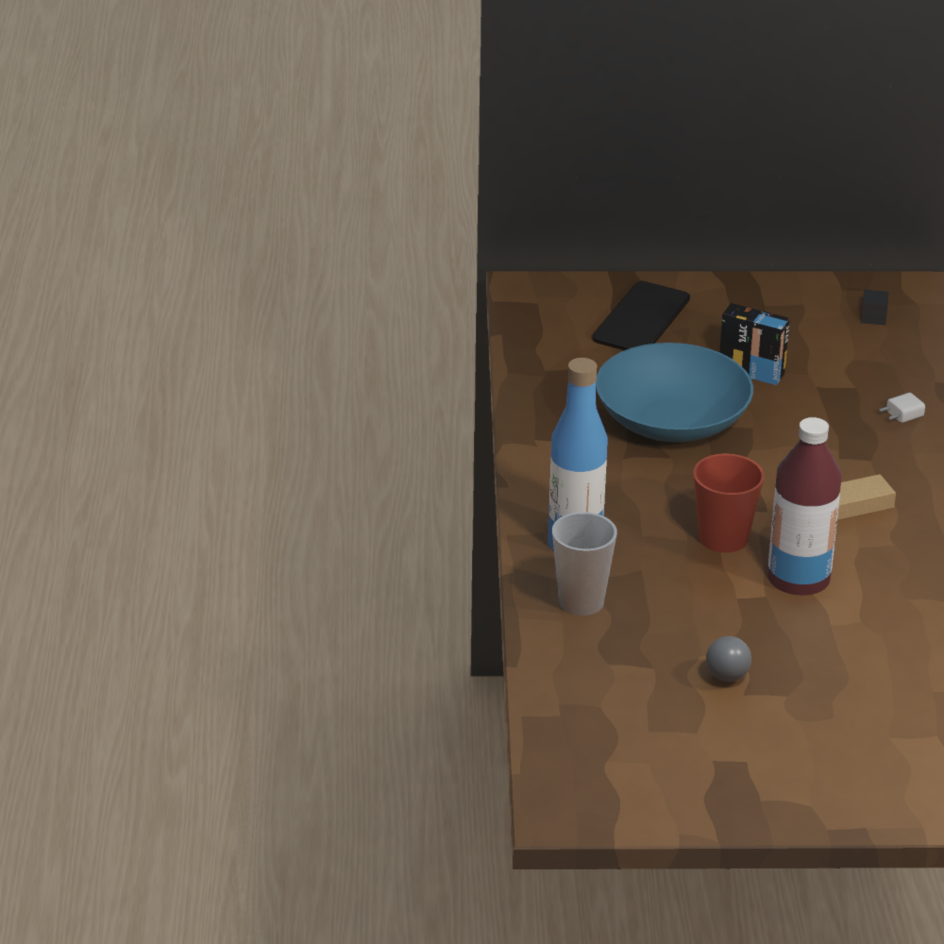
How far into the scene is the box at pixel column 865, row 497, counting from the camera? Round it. 3.1 m.
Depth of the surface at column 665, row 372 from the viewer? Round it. 3.3 m.
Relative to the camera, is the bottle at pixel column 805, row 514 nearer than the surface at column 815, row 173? Yes.
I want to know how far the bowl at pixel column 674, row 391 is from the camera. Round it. 3.3 m.
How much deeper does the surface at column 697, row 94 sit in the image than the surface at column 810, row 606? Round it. 0.5 m.
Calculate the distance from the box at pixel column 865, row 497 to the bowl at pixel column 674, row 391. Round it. 0.3 m.
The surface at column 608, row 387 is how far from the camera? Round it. 3.2 m.
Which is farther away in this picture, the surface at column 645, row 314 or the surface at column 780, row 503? The surface at column 645, row 314.
